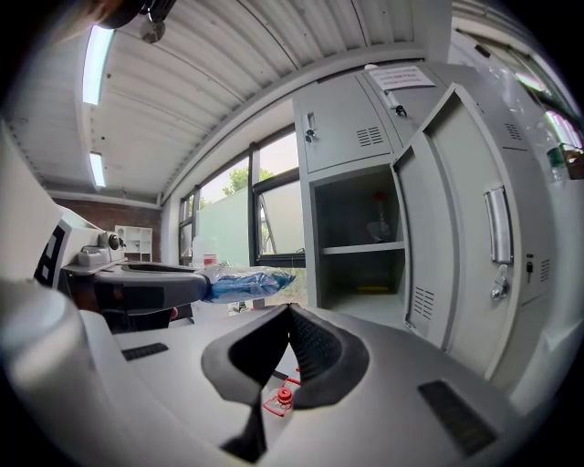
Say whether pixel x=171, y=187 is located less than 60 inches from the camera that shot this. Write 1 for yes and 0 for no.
0
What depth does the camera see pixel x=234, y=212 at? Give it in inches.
Roughly 69.0 inches.
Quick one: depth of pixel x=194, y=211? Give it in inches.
Roughly 92.7 inches from the viewpoint.
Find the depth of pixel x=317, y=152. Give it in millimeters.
Around 406 millimeters.
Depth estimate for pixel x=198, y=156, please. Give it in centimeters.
Close to 175.2 centimeters.
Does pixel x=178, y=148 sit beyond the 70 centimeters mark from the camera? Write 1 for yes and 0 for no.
1
